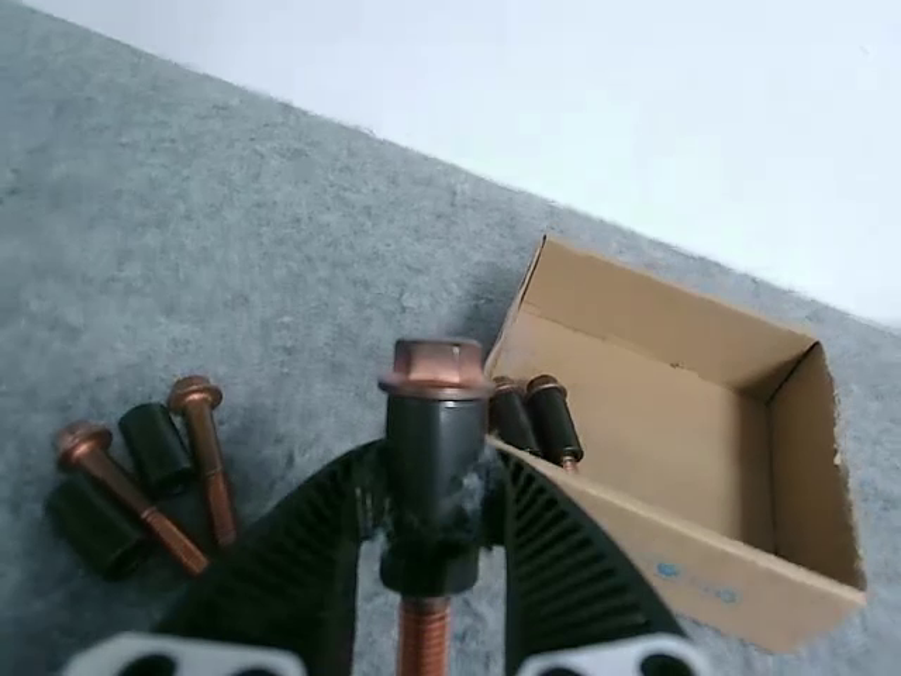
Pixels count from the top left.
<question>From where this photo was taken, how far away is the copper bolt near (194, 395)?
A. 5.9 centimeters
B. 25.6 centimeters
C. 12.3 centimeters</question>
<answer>B</answer>
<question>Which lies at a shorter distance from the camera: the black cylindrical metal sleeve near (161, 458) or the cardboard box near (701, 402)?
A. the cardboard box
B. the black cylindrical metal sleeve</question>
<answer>B</answer>
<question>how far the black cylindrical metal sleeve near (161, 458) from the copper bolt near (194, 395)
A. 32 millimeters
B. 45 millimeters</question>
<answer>A</answer>
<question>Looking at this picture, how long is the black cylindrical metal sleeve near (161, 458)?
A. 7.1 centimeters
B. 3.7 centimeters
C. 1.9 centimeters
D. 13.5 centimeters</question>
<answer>B</answer>
